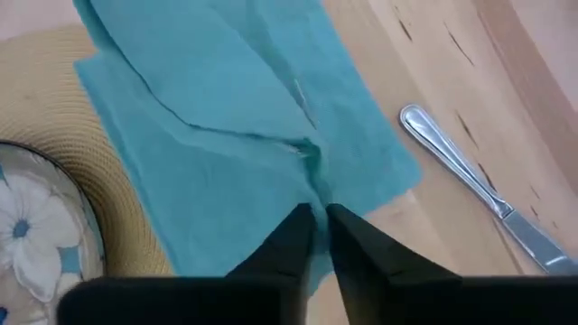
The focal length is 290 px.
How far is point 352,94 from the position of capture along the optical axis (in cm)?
23.6

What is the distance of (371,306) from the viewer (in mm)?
67

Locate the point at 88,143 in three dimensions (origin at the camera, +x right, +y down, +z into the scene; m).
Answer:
(-0.185, -0.019, 0.264)

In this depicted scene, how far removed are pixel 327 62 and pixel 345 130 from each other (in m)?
0.058

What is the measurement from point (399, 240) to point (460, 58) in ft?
0.495

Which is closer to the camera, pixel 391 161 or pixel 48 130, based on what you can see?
pixel 391 161

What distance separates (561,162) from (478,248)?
0.089 m

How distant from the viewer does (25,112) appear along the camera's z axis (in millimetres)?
272

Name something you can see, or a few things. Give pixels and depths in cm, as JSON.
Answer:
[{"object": "knife", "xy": [470, 185], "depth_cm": 22.3}]

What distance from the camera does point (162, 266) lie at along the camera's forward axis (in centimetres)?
25.5

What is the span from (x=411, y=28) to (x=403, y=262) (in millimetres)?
224

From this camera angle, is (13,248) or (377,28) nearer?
(377,28)

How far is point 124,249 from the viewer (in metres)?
0.259

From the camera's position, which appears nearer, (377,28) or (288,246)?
(288,246)

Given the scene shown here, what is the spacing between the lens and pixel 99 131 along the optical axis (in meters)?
0.263

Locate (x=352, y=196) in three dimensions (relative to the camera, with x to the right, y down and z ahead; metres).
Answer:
(0.050, 0.025, 0.236)

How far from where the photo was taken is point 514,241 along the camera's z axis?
22.2 cm

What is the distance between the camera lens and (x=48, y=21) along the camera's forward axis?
0.891 feet
